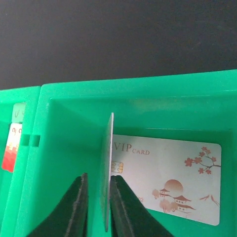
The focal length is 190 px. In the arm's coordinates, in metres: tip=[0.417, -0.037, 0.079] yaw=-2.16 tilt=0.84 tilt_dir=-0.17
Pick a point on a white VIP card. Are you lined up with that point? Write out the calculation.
White VIP card: at (169, 182)
Going straight down, the gripper lands at: (134, 183)
Gap right in the picture ~ 0.027 m
Gap up in the picture ~ 0.000 m
Picture right, in the arm's axes = (cos(yaw), sin(yaw)) = (cos(-2.16), sin(-2.16)) = (-0.556, -0.831)
Picture up, in the arm's axes = (-sin(yaw), cos(yaw)) = (0.831, -0.556)
Move = gap right * picture right + gap up * picture up = 0.027 * (-0.556, -0.831) + 0.000 * (0.831, -0.556) = (-0.015, -0.022) m
Goal = tip + move = (0.417, -0.037) + (-0.015, -0.022) = (0.402, -0.059) m
Length of the move = sqrt((-0.015)**2 + (-0.022)**2) = 0.027 m
Lined up (within 0.02 m)? 0.027 >= 0.02, so no
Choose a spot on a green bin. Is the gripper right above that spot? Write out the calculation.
Green bin: at (134, 91)
Going straight down, the gripper lands at: (134, 183)
Gap right in the picture ~ 0.023 m
Gap up in the picture ~ 0.043 m
Picture right, in the arm's axes = (cos(yaw), sin(yaw)) = (cos(-2.16), sin(-2.16)) = (-0.556, -0.831)
Picture up, in the arm's axes = (-sin(yaw), cos(yaw)) = (0.831, -0.556)
Move = gap right * picture right + gap up * picture up = 0.023 * (-0.556, -0.831) + 0.043 * (0.831, -0.556) = (0.023, -0.043) m
Goal = tip + move = (0.417, -0.037) + (0.023, -0.043) = (0.440, -0.080) m
Length of the move = sqrt(0.023**2 + (-0.043)**2) = 0.049 m
Lined up (within 0.02 m)? 0.049 >= 0.02, so no
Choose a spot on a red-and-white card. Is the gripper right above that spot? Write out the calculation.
Red-and-white card: at (11, 150)
Going straight down, the gripper lands at: (134, 183)
Gap right in the picture ~ -0.136 m
Gap up in the picture ~ 0.033 m
Picture right, in the arm's axes = (cos(yaw), sin(yaw)) = (cos(-2.16), sin(-2.16)) = (-0.556, -0.831)
Picture up, in the arm's axes = (-sin(yaw), cos(yaw)) = (0.831, -0.556)
Move = gap right * picture right + gap up * picture up = -0.136 * (-0.556, -0.831) + 0.033 * (0.831, -0.556) = (0.103, 0.095) m
Goal = tip + move = (0.417, -0.037) + (0.103, 0.095) = (0.520, 0.058) m
Length of the move = sqrt(0.103**2 + 0.095**2) = 0.140 m
Lined up (within 0.02 m)? 0.140 >= 0.02, so no
